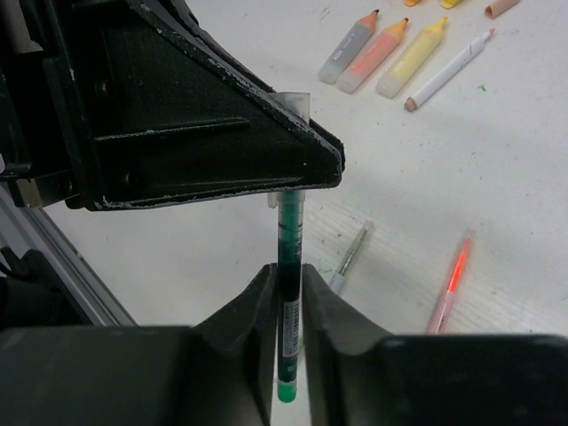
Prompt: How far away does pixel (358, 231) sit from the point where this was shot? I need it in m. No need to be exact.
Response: 0.31

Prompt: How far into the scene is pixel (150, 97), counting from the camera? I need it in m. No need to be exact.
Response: 0.11

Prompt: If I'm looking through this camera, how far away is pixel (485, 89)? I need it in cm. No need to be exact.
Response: 31

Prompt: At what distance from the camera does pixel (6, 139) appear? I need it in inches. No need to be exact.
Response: 4

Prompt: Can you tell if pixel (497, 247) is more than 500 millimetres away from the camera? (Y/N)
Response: N

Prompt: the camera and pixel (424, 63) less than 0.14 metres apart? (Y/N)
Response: N

